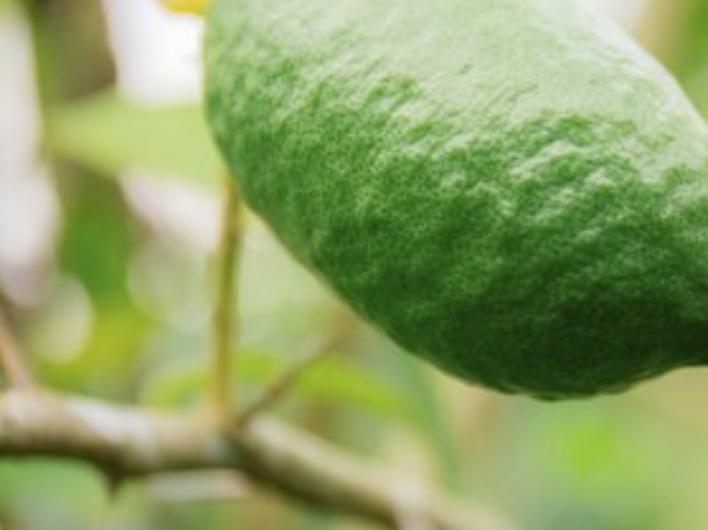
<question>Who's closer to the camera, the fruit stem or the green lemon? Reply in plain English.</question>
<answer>I'd say the green lemon.</answer>
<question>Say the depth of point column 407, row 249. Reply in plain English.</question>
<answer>Depth: 30.2 centimeters.</answer>
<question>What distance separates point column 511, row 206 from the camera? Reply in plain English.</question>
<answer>About 29.8 centimeters.</answer>
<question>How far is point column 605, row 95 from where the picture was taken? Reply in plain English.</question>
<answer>It's about 30.2 centimeters away.</answer>
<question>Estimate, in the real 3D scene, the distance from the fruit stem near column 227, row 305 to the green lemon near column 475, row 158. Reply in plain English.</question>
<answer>Somewhere around 6.9 centimeters.</answer>
